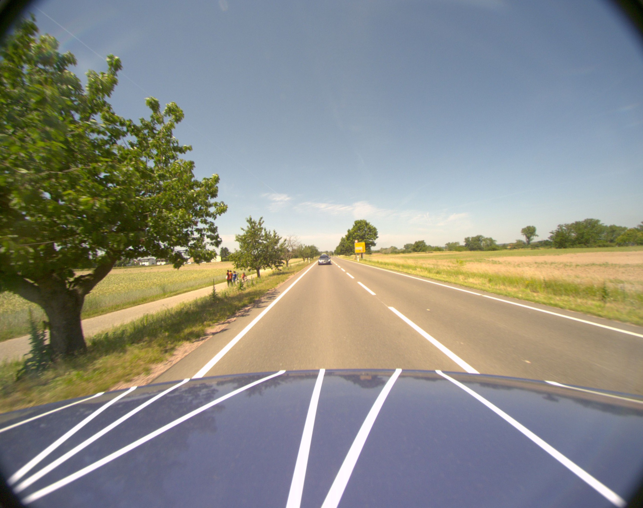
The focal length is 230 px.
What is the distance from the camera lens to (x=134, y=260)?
5682 mm

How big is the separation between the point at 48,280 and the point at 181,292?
50.8 ft

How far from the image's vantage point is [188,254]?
657 centimetres

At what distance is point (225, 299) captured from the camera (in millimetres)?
9452

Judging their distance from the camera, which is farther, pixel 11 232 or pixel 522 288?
pixel 522 288

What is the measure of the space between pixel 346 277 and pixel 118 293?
14.3 meters

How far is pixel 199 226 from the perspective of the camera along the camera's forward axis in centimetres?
645

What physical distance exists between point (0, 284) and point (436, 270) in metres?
20.1

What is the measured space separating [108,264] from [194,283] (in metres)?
18.3

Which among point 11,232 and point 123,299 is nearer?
point 11,232

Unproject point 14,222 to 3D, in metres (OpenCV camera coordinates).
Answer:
(-4.59, -0.50, 3.36)

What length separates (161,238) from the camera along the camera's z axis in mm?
5092

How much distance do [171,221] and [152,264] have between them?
50.0 inches

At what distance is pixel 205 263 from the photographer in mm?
5780

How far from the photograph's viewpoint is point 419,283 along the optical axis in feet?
38.3

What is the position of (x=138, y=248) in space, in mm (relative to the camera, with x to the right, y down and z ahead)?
(-4119, -181, 5053)

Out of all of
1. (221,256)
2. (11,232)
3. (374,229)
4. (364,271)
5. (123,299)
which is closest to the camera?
(11,232)

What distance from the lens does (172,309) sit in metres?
11.7

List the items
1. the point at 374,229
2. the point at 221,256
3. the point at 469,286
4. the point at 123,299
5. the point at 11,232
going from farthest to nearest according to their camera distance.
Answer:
the point at 374,229 → the point at 123,299 → the point at 469,286 → the point at 221,256 → the point at 11,232

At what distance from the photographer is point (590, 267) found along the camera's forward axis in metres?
22.1

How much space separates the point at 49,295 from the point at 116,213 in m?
2.37

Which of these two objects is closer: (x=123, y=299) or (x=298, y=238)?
(x=123, y=299)

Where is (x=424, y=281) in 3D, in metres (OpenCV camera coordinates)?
(5.56, 1.35, 12.40)
